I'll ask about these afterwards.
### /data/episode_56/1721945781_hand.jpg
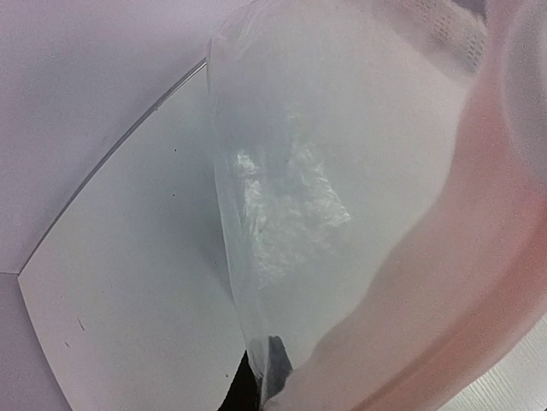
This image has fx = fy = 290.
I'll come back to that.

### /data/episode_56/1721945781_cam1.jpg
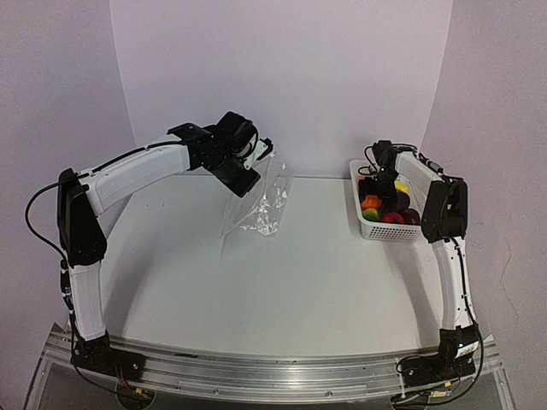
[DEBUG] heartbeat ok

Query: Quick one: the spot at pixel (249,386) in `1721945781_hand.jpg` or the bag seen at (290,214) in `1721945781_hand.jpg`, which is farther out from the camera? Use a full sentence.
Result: Checking the bag seen at (290,214) in `1721945781_hand.jpg` against the spot at pixel (249,386) in `1721945781_hand.jpg`, the farther from the camera turns out to be the bag seen at (290,214) in `1721945781_hand.jpg`.
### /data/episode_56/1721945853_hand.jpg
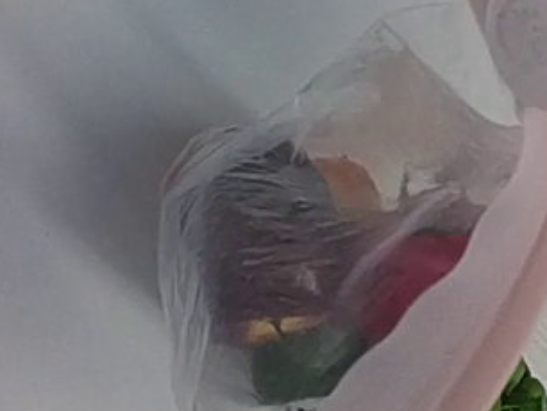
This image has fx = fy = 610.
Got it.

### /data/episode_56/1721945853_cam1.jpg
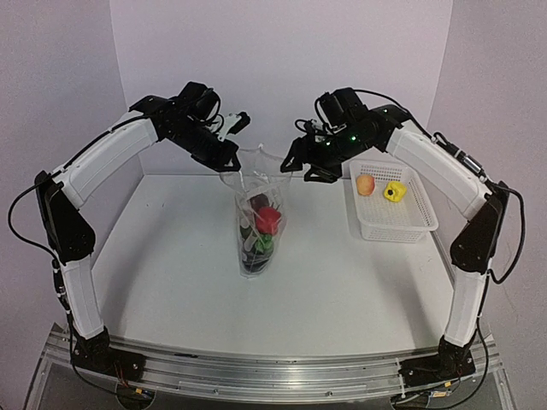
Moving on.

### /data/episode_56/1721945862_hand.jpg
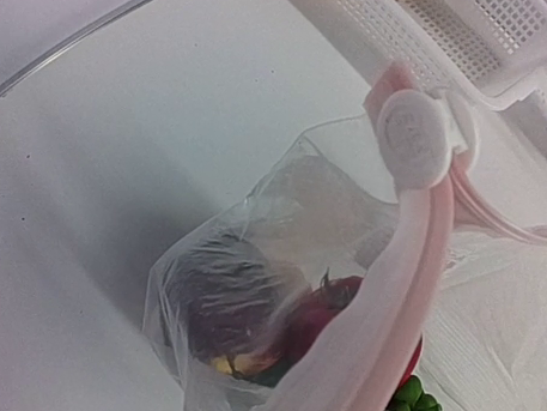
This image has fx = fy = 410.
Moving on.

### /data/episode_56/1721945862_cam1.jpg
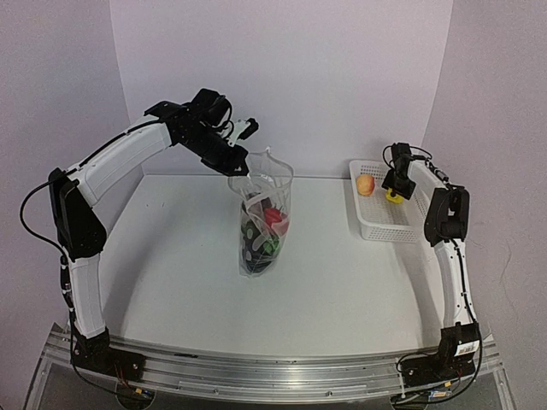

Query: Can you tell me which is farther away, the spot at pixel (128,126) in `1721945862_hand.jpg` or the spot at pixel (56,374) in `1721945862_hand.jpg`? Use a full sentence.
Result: Of the spot at pixel (128,126) in `1721945862_hand.jpg` and the spot at pixel (56,374) in `1721945862_hand.jpg`, the one with the larger depth is the spot at pixel (128,126) in `1721945862_hand.jpg`.
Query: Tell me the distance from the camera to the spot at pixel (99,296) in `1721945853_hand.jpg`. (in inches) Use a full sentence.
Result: The spot at pixel (99,296) in `1721945853_hand.jpg` lies at roughly 14.6 inches from the camera.
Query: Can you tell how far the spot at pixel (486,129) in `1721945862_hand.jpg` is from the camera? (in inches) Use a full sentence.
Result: The z-distance from the camera to the spot at pixel (486,129) in `1721945862_hand.jpg` is 18.2 inches.
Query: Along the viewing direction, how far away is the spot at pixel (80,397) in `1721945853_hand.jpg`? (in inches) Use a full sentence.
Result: The depth of the spot at pixel (80,397) in `1721945853_hand.jpg` is 14.2 inches.
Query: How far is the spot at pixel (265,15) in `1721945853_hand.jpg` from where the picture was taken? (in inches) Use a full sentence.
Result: The depth of the spot at pixel (265,15) in `1721945853_hand.jpg` is 16.0 inches.
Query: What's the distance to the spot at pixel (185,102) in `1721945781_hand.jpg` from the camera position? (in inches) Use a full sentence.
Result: The spot at pixel (185,102) in `1721945781_hand.jpg` has a depth from the camera of 16.0 inches.
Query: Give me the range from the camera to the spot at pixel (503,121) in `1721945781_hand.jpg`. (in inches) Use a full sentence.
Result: Seen from the camera, the spot at pixel (503,121) in `1721945781_hand.jpg` lies at a depth of 10.8 inches.
